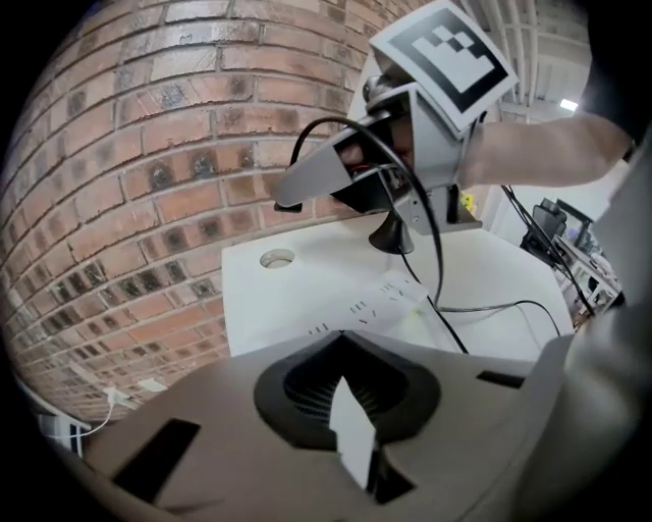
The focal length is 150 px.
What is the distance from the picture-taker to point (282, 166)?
261 millimetres

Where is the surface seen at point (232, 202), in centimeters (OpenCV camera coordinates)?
(-18.9, -9.8, 23.9)

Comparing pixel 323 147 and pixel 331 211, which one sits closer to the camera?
pixel 323 147

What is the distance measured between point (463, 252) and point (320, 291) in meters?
0.331

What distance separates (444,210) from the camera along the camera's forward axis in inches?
3.93

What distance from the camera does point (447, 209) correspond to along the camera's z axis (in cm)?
10.2

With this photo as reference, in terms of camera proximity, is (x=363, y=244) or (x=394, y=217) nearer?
(x=394, y=217)

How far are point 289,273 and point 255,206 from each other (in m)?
0.158

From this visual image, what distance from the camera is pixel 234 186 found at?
228 mm

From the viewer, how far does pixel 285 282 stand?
202 mm

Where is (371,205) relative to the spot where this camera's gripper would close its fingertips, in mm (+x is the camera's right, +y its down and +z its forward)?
(27, -105, 41)

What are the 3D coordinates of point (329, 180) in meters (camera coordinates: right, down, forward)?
(-0.005, -0.050, 0.097)

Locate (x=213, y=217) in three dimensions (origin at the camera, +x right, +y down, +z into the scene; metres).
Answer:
(-0.222, -0.069, 0.229)

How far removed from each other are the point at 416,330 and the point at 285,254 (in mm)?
235

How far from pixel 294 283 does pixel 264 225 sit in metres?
0.167

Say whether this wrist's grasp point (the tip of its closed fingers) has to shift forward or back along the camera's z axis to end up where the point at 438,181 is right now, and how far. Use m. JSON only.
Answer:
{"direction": "back", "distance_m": 0.036}

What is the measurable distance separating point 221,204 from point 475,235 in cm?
67.2

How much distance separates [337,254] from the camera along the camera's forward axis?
10.57 inches

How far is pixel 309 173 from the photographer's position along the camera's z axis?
0.096 m

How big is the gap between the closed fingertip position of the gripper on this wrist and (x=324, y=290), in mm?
90

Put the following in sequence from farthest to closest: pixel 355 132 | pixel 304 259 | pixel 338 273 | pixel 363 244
1. pixel 363 244
2. pixel 304 259
3. pixel 338 273
4. pixel 355 132

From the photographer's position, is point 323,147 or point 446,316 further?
point 446,316

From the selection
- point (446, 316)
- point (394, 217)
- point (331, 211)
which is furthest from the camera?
point (331, 211)

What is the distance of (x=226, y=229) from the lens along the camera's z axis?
253 millimetres

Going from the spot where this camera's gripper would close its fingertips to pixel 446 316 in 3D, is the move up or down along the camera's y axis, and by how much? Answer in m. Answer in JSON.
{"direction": "down", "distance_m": 0.022}

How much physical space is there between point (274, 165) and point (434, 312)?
0.347 meters

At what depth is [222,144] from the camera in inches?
7.17
